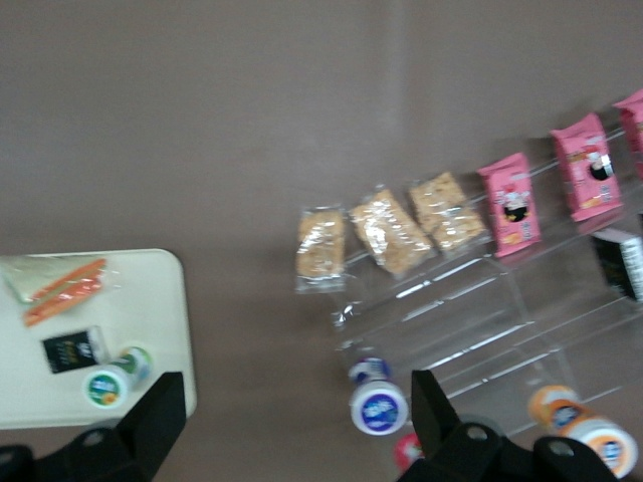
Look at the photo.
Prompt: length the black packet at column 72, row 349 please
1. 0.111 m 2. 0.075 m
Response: 2

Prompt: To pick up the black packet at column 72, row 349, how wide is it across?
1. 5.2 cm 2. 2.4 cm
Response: 1

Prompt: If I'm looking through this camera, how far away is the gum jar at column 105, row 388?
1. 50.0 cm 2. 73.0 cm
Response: 1

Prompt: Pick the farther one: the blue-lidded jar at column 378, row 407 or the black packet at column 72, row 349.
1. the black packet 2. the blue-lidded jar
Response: 1

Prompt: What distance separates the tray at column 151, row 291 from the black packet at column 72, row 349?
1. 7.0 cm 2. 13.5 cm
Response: 2

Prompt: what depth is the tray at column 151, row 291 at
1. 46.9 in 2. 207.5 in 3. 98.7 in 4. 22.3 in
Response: 4

